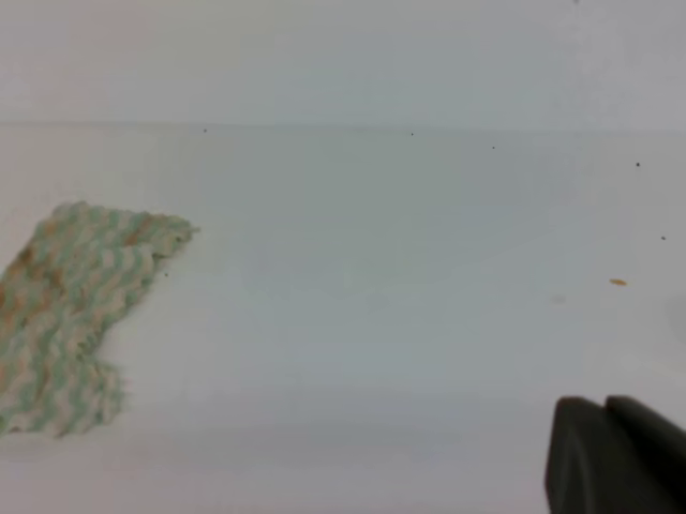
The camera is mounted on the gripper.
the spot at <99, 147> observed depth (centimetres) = 51.3
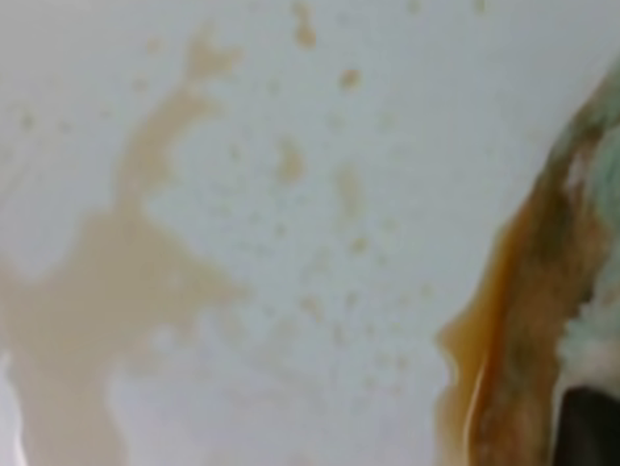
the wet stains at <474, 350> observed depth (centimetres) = 13.8
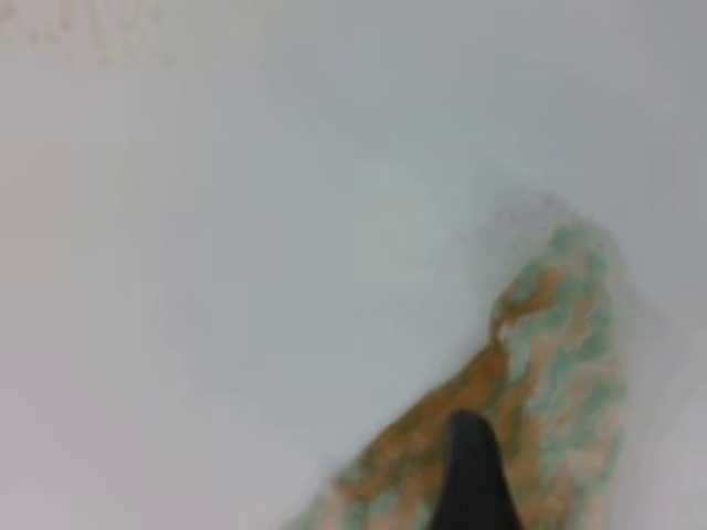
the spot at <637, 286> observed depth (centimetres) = 24.0
